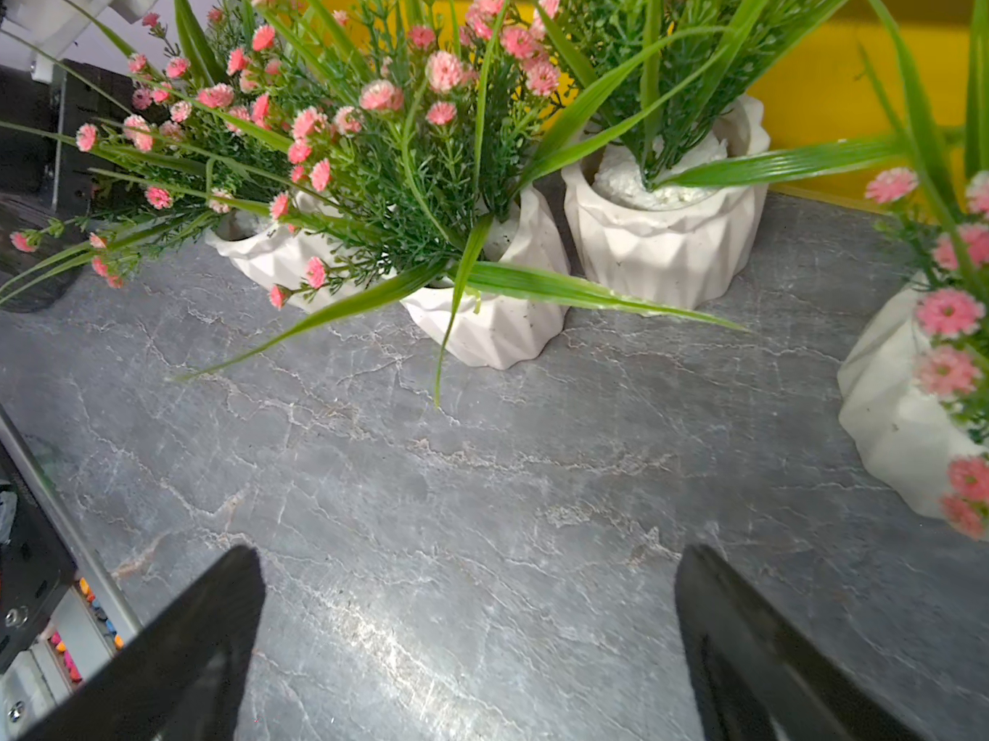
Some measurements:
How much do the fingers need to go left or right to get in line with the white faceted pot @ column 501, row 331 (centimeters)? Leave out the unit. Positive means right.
+1.7
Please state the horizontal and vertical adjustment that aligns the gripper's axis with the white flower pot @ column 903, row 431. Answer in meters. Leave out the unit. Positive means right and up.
+0.151, -0.026
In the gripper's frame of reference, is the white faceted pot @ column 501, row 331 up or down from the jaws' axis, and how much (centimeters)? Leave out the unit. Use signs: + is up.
-3.3
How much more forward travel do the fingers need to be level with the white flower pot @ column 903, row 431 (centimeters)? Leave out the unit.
7.1
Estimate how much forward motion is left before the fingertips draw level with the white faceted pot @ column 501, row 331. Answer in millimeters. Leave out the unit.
146
